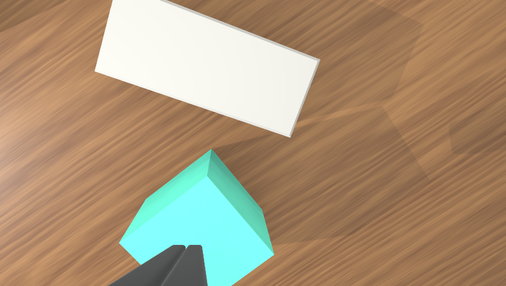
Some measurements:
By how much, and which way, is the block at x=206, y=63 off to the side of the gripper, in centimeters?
right: 0.6
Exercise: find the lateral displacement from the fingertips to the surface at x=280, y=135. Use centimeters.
right: 4.6
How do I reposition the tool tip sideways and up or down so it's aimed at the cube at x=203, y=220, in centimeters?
right: 0.4, then up: 1.0
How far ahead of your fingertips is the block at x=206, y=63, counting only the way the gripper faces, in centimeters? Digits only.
3.1
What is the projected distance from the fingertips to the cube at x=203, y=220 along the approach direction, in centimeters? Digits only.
2.3
